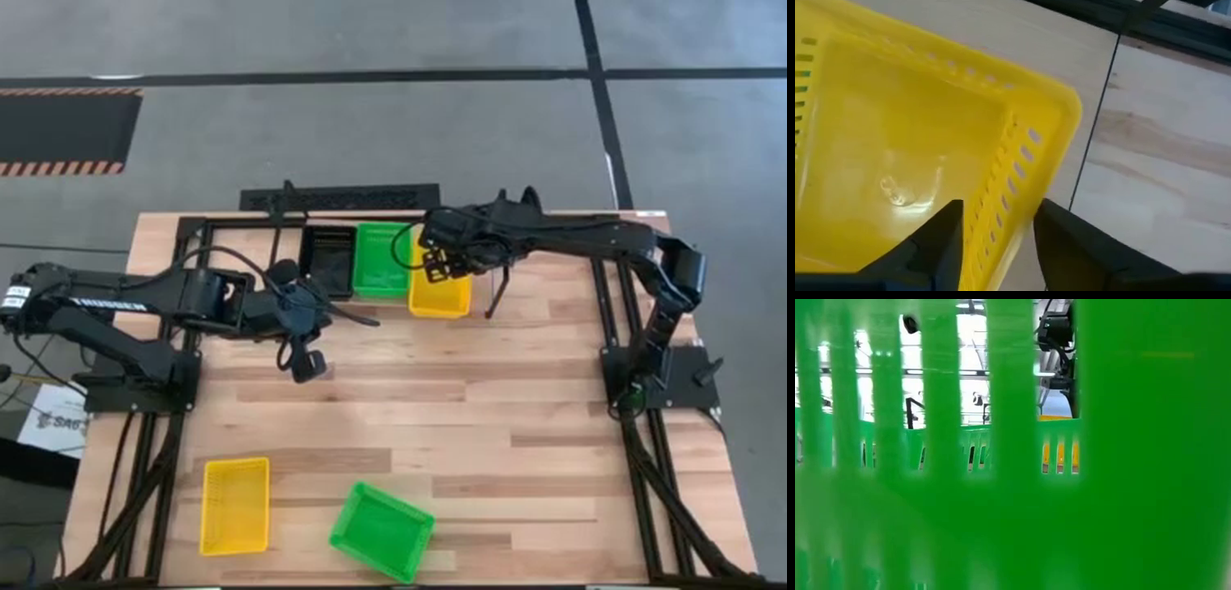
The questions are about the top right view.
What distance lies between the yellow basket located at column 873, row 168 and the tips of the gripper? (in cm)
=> It measures 11.2 cm.
